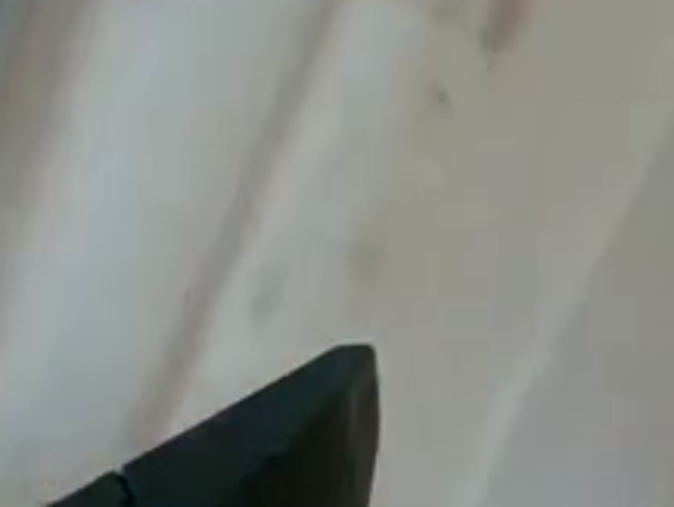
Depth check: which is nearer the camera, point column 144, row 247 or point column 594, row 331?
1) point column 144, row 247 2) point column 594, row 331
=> 2)
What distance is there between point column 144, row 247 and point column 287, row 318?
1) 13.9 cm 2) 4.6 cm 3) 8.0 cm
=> 2)
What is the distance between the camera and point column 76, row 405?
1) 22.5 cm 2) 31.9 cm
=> 2)
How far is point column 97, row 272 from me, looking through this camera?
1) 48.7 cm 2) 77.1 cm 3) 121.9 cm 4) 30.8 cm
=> 4)
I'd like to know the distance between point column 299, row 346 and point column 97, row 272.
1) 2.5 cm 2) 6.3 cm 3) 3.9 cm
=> 2)
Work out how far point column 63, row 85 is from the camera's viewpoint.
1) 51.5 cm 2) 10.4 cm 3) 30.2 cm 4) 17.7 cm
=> 3)
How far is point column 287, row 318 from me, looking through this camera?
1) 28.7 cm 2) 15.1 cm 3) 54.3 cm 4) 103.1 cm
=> 1)
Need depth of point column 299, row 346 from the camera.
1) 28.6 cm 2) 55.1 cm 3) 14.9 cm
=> 1)
